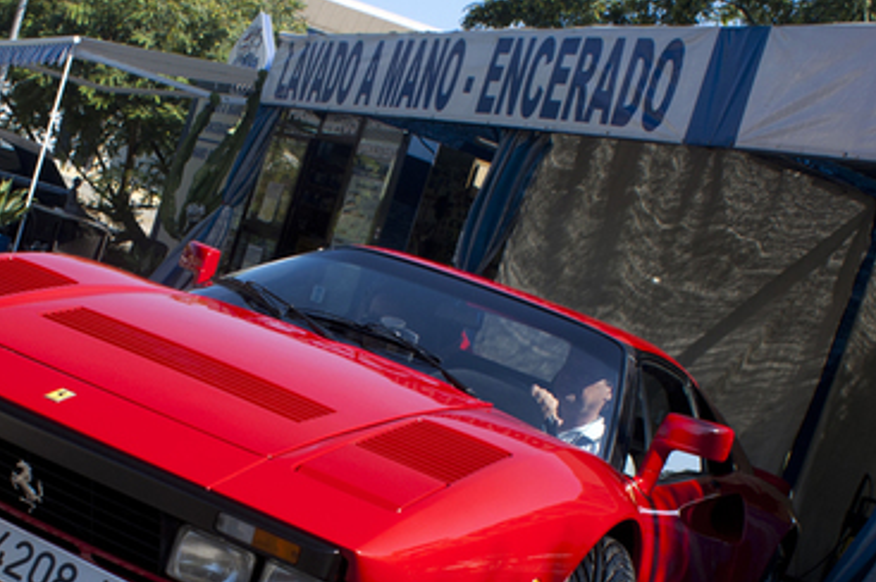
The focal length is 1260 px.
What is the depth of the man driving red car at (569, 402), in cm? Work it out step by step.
Edge pixels: (584, 351), (563, 441)
Actual span: about 26.8 cm
Span in pixels = sqrt((584 - 563)^2 + (441 - 351)^2) = 92 px
Depth = focal length * actual span / span in pixels = 1260 * 26.8 / 92 = 367.0 cm
